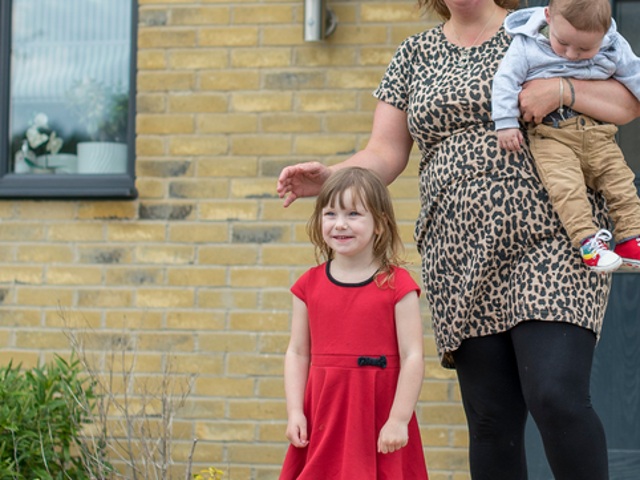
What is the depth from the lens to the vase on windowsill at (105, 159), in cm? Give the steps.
Edge pixels: (77, 157), (127, 157)
Real size across the line of sight: about 21.6 cm
Apparent size = 127 - 77 = 50 px
Focal length: about 1480 px
Depth = focal length * real size / apparent size = 1480 * 21.6 / 50 = 639.4 cm
